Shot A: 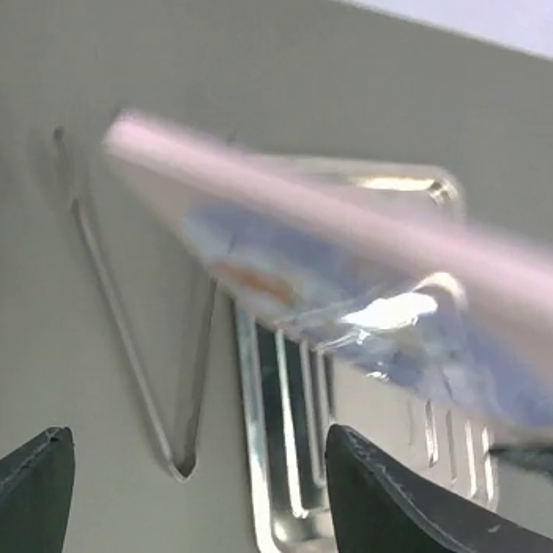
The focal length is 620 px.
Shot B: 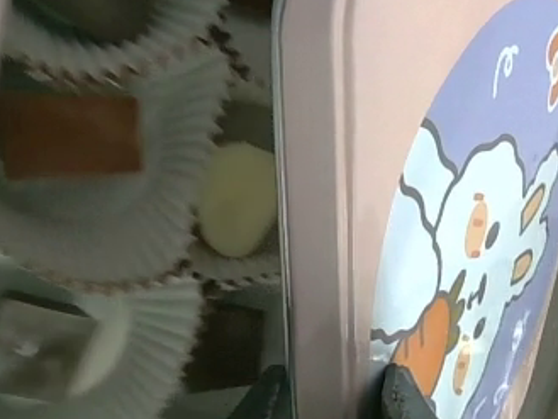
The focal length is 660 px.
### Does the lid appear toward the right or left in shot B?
Right.

